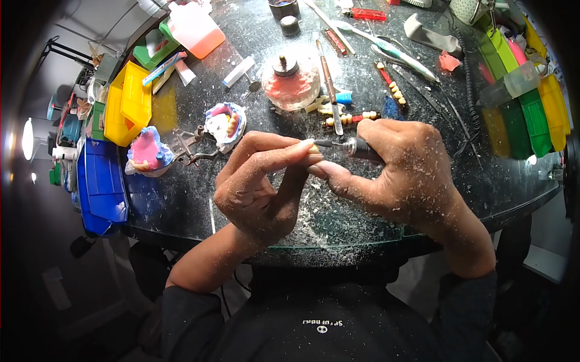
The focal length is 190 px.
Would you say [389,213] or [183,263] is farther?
[183,263]

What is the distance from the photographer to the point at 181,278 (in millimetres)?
209

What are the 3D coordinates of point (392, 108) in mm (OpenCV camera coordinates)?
(136, -96, 222)

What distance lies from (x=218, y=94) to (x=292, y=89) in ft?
0.47

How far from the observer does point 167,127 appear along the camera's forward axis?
28.3 centimetres

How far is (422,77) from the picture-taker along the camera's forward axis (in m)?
0.21

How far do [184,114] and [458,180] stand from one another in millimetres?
471

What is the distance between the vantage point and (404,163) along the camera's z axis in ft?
0.37

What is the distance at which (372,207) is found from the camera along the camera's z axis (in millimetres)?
133

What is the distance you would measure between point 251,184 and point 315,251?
16.0 cm

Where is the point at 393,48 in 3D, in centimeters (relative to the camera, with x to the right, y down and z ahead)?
(14.9, -19.5, 20.3)

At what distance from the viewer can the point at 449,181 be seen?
4.63 inches

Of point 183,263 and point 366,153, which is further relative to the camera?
point 183,263

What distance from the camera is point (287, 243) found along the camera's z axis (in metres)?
0.25

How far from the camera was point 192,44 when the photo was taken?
22.9 cm

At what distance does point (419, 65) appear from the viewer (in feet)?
0.63

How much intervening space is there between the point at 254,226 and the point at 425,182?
5.44 inches

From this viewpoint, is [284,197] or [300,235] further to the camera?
[300,235]

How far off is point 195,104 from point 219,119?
80 millimetres

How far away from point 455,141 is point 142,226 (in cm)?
62.3

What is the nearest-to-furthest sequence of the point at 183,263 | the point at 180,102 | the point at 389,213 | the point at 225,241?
the point at 389,213 < the point at 225,241 < the point at 183,263 < the point at 180,102

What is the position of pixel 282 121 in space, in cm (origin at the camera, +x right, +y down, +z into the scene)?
(-1.8, -7.7, 24.8)

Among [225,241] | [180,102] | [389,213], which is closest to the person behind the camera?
[389,213]
